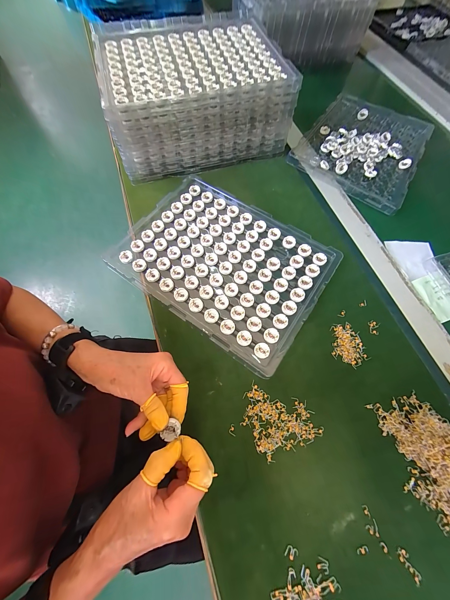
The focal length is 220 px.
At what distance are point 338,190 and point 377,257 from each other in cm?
17.0

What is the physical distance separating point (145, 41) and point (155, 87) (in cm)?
13.8

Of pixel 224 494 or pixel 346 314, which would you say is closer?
pixel 224 494

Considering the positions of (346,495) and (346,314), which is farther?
(346,314)

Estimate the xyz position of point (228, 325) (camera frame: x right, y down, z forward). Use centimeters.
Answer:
(0.5, 4.0, 34.6)

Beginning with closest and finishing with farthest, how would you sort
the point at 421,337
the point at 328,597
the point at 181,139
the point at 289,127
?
1. the point at 328,597
2. the point at 421,337
3. the point at 181,139
4. the point at 289,127

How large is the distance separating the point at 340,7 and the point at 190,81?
57.1 centimetres

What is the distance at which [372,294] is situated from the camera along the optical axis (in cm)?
37.5

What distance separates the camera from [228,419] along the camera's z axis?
30.6 cm

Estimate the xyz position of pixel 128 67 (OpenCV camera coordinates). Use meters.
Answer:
(-0.174, -0.418, 0.396)

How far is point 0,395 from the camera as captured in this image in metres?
0.207

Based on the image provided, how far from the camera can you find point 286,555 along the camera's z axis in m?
0.255

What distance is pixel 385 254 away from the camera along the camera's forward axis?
0.411 metres

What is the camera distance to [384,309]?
367 mm

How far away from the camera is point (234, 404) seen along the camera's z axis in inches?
12.31

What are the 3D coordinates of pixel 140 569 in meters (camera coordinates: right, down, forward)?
(-0.151, 0.485, 0.397)

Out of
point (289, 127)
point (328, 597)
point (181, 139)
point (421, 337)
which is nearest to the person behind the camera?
point (328, 597)

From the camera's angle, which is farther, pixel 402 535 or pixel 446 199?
pixel 446 199

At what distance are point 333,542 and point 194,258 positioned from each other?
423 millimetres

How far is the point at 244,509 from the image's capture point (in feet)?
0.881

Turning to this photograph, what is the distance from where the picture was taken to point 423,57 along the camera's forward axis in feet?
2.337

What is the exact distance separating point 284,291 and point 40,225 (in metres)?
1.663

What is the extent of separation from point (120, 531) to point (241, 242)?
1.286 feet
